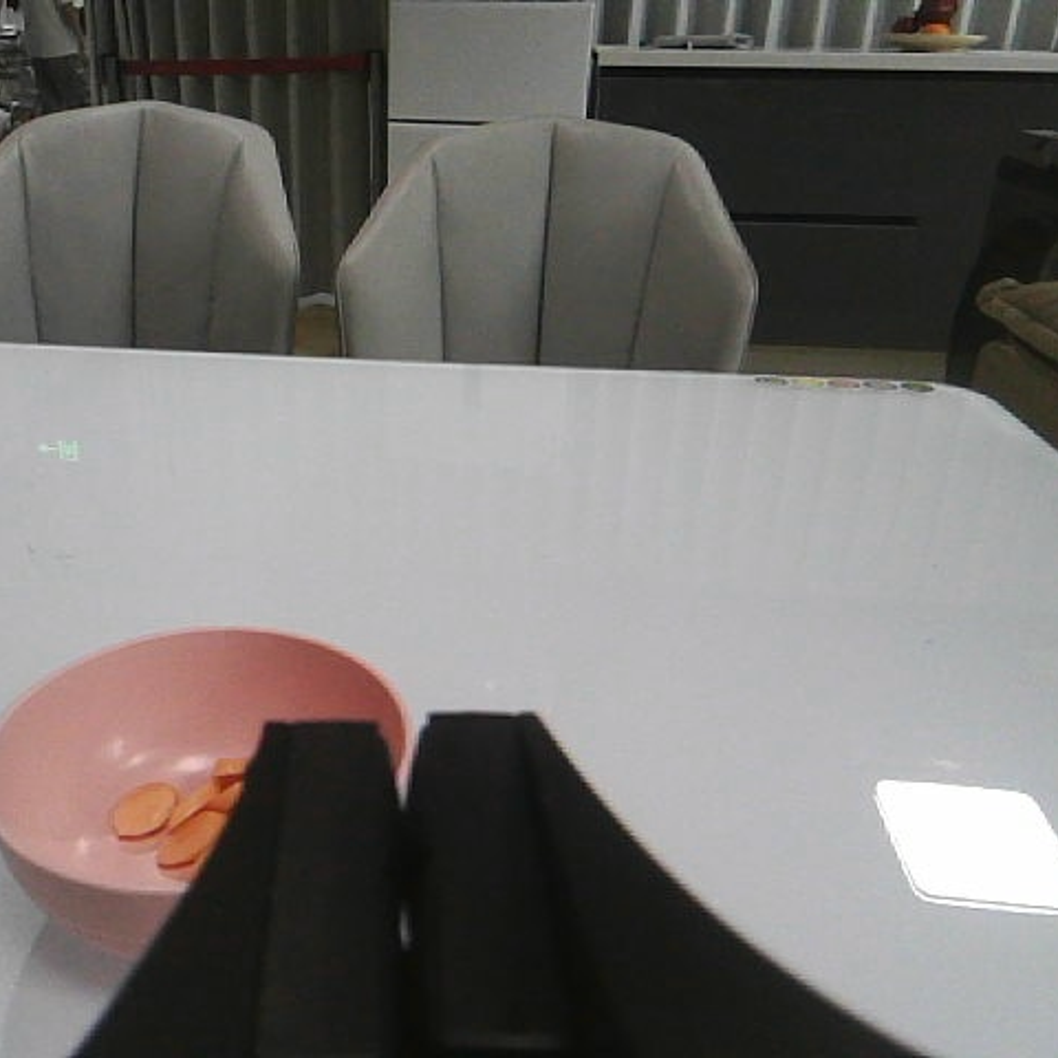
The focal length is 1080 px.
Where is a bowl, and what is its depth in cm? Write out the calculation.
Location: (146, 710)
Edge pixels: (11, 872), (332, 646)
Size in the image = sqrt((332 - 11)^2 + (872 - 646)^2) = 393 px
Real size ≈ 13.2 cm
Depth = focal length * real size / size in the image = 1080 * 13.2 / 393 = 36.3 cm
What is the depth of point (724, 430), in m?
0.746
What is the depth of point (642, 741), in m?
0.433
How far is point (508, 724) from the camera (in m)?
0.114
